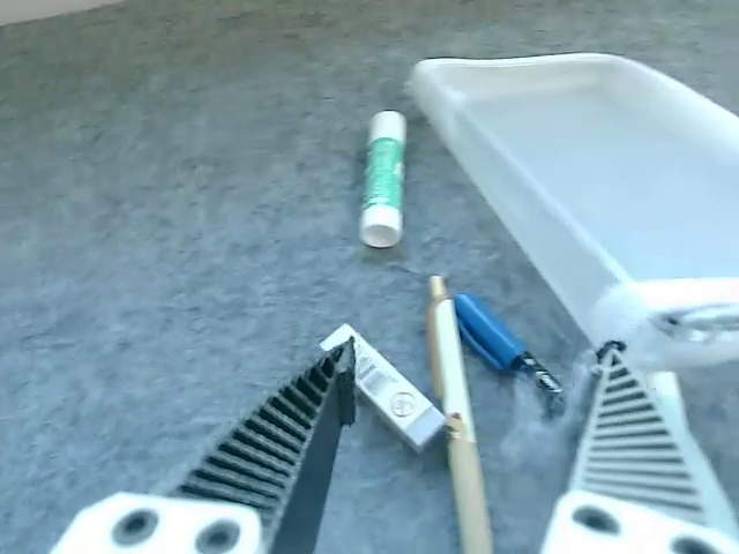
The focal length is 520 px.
Question: What's the camera's distance to the pen at (450, 387), in cm?
Answer: 22.5 cm

Question: the depth at pixel (632, 470), in cm?
Answer: 8.7 cm

Question: Tell me the distance from the camera to pixel (199, 396). Measure in cm.
Answer: 24.2 cm

